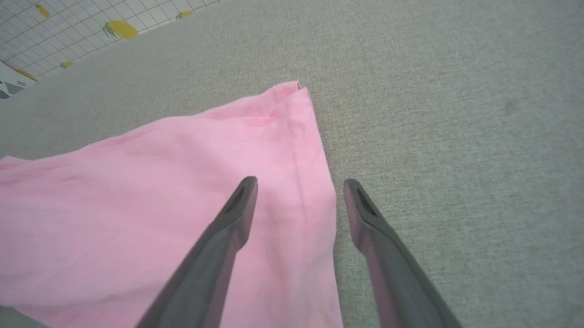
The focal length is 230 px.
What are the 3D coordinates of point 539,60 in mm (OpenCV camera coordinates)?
(169, -70, 146)

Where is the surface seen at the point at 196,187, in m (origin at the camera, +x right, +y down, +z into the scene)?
(-0.065, 0.016, 0.152)

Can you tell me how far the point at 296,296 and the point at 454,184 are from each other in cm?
10.4

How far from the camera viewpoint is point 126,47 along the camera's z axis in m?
0.328

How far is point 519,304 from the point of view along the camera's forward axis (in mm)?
97

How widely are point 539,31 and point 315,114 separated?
17.8cm

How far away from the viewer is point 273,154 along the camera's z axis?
0.150 meters

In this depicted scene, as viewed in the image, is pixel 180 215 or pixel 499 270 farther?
pixel 180 215

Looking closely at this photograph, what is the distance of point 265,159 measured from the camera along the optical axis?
0.148 metres

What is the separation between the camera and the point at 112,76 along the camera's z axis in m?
0.286

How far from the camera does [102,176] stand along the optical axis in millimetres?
171

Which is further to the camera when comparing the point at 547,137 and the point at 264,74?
the point at 264,74

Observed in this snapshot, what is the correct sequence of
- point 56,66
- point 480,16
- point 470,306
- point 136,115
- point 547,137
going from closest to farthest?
point 470,306
point 547,137
point 480,16
point 136,115
point 56,66

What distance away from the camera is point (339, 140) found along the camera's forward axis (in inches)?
5.97

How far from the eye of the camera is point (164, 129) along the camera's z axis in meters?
0.172

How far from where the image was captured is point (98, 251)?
0.468 feet

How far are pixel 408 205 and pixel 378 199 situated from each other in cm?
1.6

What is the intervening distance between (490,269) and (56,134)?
0.415 m

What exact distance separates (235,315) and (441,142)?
0.151 meters

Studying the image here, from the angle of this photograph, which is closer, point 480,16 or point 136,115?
point 480,16

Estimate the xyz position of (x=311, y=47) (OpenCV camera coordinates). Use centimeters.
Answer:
(1.7, -10.5, 20.2)

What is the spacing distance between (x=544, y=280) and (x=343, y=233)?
0.094 metres

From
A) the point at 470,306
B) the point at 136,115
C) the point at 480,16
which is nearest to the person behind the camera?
the point at 470,306
